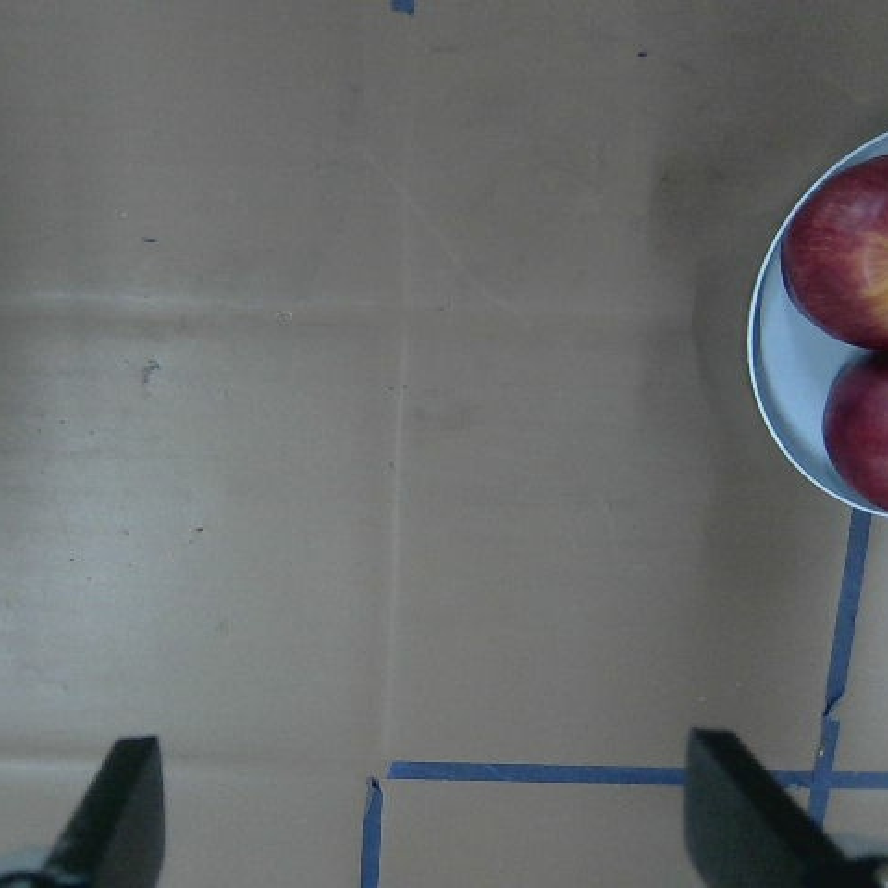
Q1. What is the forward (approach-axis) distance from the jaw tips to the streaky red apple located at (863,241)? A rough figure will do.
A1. About 183mm, forward only.

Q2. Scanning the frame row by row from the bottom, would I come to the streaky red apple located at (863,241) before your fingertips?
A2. No.

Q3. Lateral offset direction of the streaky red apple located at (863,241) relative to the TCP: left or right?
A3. I'd say right.

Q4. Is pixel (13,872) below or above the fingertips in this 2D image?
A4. Pixel (13,872) appears below the fingertips in the 2D image.

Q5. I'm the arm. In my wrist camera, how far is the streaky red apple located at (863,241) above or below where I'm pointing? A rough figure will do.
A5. A correction of 119mm up.

